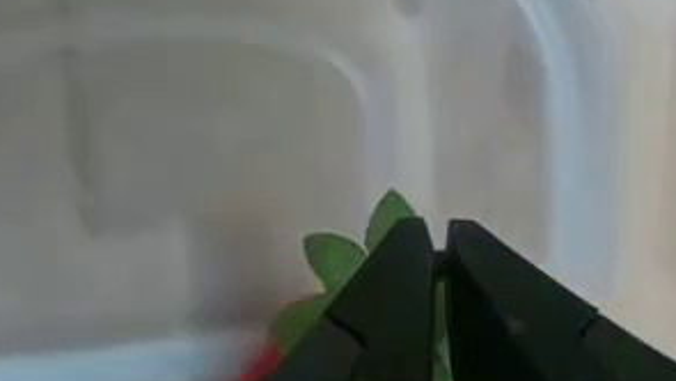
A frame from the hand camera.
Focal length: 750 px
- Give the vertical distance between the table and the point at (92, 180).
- 0 mm
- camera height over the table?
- 167 mm
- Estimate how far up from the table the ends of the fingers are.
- 81 mm
